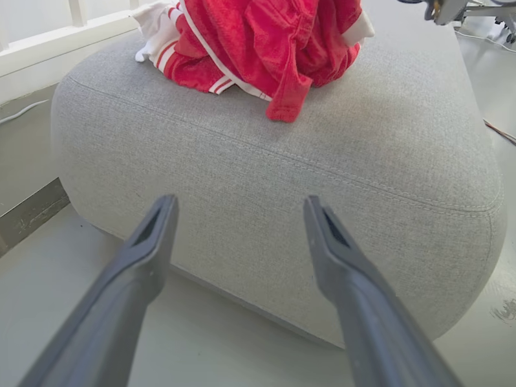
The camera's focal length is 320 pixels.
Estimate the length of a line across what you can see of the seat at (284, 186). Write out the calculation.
Real span ≈ 52.5 cm
Edges: (79, 214), (496, 159)
Apparent span = √((496 − 79)² + (214 − 159)²) = 421 px
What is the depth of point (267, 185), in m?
0.304
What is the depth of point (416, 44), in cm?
50.2
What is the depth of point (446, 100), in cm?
37.4
